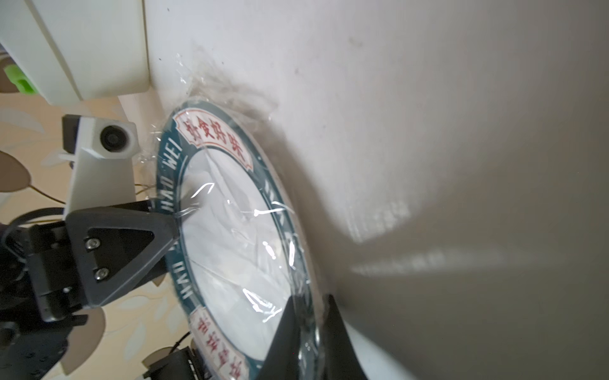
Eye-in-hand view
The Euclidean distance from the spot at pixel column 68, row 359 to the plastic wrap at pixel column 237, row 230 measures eight hundred forty millimetres.
Between the spot at pixel column 334, row 357 and the spot at pixel column 408, row 65, the distance is seventy-four millimetres.
From the viewpoint of this photo, the spot at pixel column 334, row 357 is sixty-three millimetres away.
The camera sees the plastic wrap at pixel column 237, row 230 at a depth of one hundred twenty-five millimetres.
